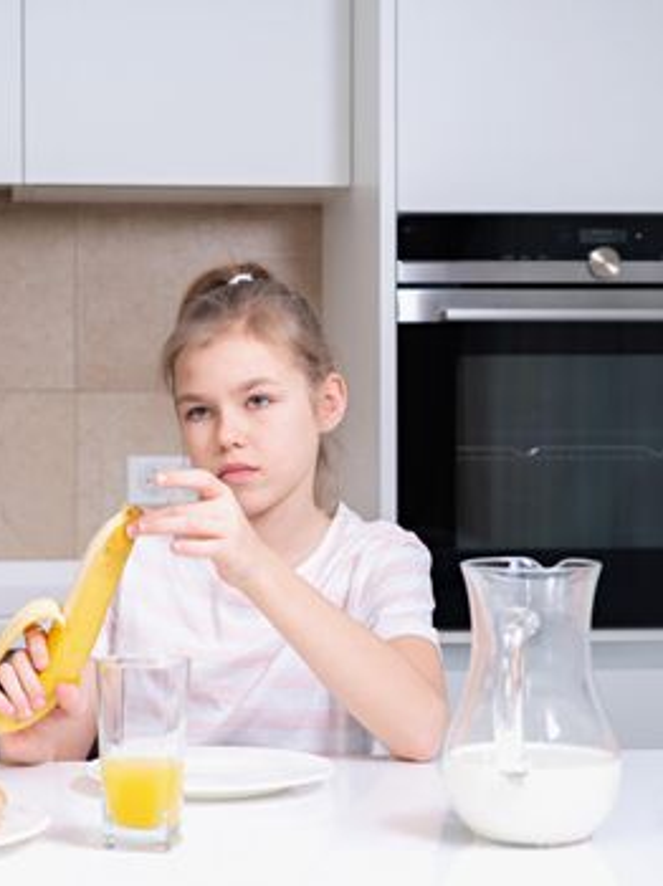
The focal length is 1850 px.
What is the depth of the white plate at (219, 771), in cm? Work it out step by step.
Opposite edges: (83, 774), (332, 774)
Physical size ≈ 19.3 cm
Apparent size = 332 - 83 = 249 px
Depth = focal length * physical size / apparent size = 1850 * 19.3 / 249 = 143.4 cm
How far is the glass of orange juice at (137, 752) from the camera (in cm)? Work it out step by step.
Opposite edges: (143, 656), (143, 850)
Physical size ≈ 12.7 cm
Apparent size = 850 - 656 = 194 px
Depth = focal length * physical size / apparent size = 1850 * 12.7 / 194 = 121.1 cm
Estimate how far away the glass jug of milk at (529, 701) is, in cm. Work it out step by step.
Opposite edges: (528, 558), (526, 847)
Physical size ≈ 19.1 cm
Apparent size = sqrt((528 - 526)^2 + (847 - 558)^2) = 289 px
Depth = focal length * physical size / apparent size = 1850 * 19.1 / 289 = 122.3 cm
